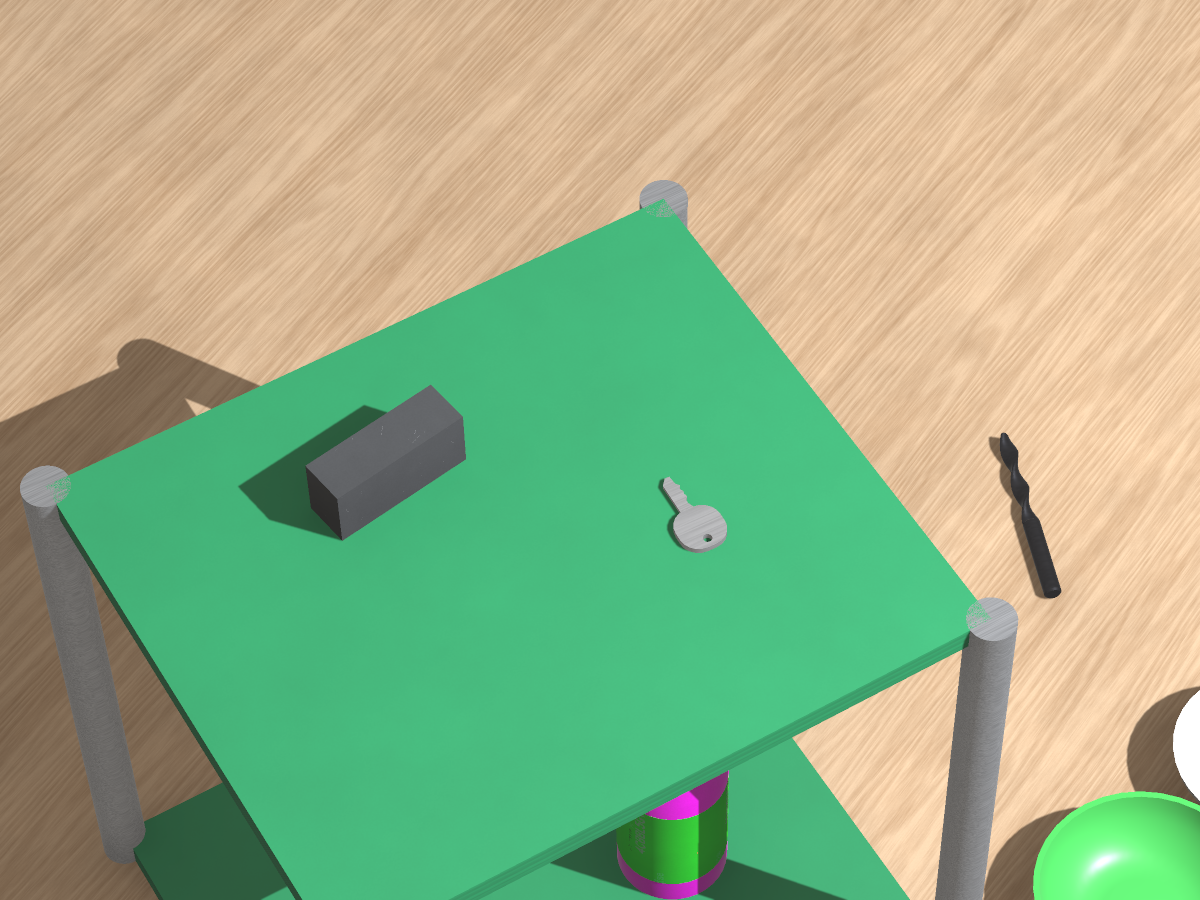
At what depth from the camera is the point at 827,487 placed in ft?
5.439

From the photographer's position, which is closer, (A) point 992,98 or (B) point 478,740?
(B) point 478,740

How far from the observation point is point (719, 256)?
6.955ft

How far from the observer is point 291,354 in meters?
2.085

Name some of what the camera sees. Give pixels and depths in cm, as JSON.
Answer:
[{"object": "block", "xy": [386, 462], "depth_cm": 163.1}]

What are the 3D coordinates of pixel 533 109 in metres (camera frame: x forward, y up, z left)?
(2.184, 0.191, 0.037)

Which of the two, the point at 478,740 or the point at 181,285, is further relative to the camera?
the point at 181,285

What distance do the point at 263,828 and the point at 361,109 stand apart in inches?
27.98

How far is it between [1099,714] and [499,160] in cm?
47.6

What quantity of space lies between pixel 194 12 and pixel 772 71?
333 millimetres

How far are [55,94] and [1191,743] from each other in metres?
0.744

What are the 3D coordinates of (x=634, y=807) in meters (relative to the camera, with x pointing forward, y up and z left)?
(1.570, -0.144, -0.014)

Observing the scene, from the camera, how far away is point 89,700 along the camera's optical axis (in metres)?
1.782

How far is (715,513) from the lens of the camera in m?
1.647

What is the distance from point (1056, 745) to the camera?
6.344ft

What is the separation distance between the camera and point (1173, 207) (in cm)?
213.5

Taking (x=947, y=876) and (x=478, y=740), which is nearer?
(x=478, y=740)

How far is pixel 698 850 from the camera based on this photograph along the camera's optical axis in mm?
1840
